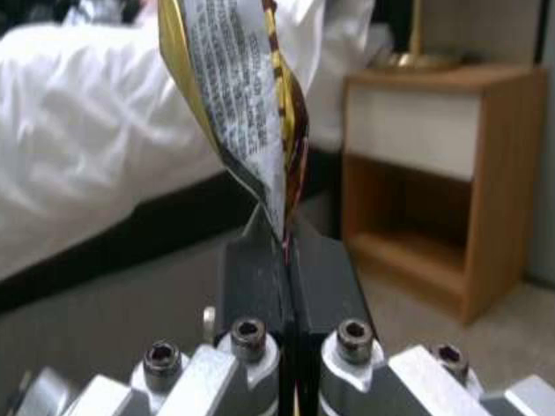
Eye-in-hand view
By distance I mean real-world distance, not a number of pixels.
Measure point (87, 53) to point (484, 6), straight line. 38.9 inches
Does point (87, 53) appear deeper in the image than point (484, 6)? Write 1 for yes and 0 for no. 0
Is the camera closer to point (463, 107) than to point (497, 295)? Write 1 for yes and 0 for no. 1
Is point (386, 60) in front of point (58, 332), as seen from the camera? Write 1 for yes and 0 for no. 0
